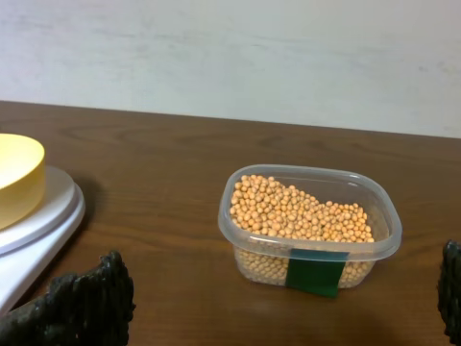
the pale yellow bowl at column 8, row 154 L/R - left
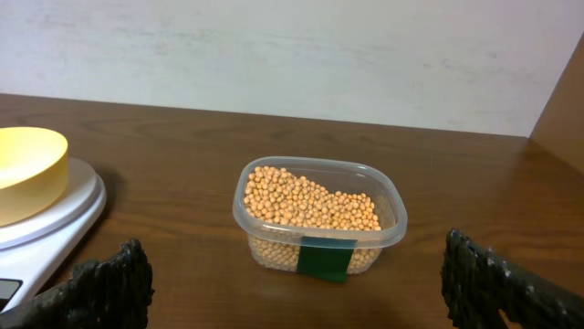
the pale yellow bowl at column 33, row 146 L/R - left
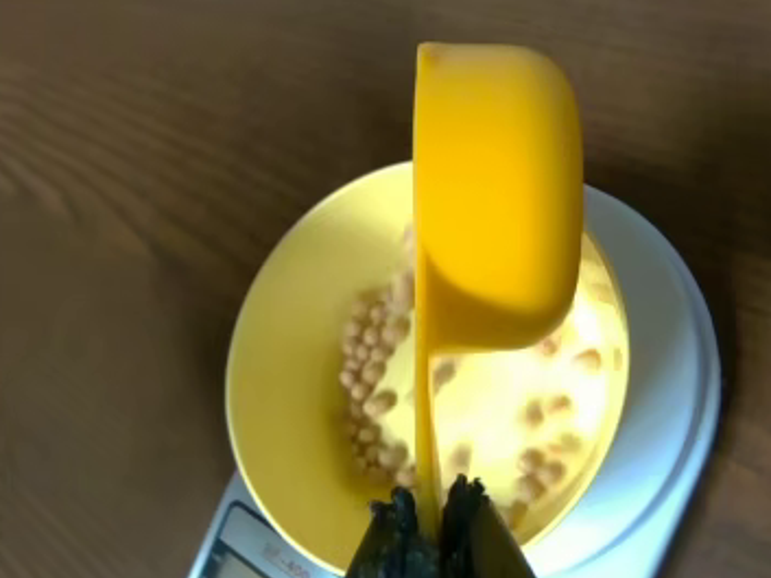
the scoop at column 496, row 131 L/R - right
